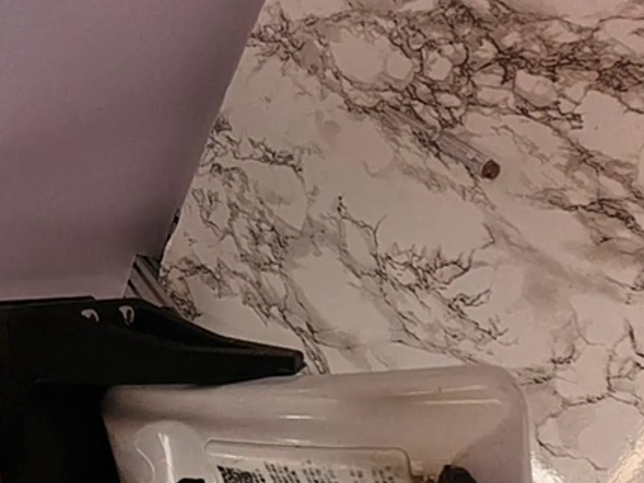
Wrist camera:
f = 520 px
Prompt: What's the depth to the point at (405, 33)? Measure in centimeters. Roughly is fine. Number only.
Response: 44

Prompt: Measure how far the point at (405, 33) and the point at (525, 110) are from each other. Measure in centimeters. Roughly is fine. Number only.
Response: 15

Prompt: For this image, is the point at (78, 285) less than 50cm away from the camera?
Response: nope

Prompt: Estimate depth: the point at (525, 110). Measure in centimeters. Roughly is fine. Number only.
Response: 36

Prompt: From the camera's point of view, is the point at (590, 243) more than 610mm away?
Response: nope

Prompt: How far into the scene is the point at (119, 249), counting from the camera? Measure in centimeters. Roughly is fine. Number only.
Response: 72

